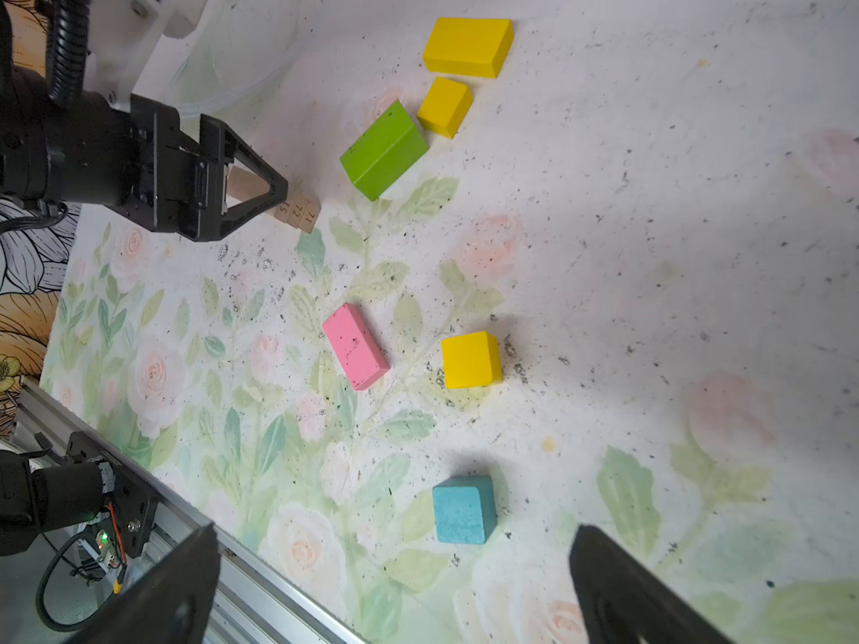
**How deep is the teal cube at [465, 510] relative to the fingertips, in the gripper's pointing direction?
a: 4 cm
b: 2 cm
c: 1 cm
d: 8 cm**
d

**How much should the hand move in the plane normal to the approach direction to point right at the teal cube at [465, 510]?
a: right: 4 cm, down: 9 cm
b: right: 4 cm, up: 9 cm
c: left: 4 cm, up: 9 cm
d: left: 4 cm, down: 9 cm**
a

